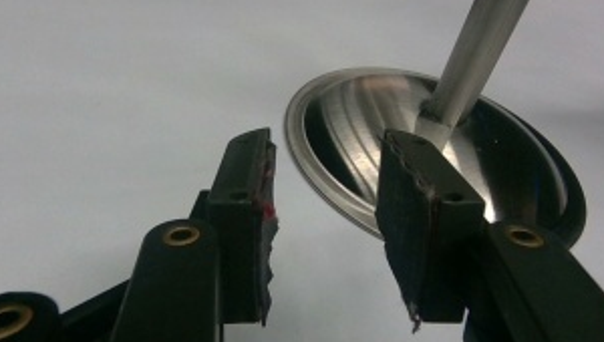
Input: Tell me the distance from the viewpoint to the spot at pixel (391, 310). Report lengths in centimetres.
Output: Close to 14.9 centimetres.
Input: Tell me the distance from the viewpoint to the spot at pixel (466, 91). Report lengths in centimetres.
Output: Close to 19.9 centimetres.
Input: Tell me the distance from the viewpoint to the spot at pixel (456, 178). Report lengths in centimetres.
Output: Close to 8.3 centimetres.
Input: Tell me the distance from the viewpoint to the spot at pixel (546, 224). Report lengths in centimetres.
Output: Close to 19.1 centimetres.
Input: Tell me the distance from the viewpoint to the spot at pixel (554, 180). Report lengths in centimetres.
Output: Close to 21.5 centimetres.
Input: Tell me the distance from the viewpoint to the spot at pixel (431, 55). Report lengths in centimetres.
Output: Close to 31.2 centimetres.
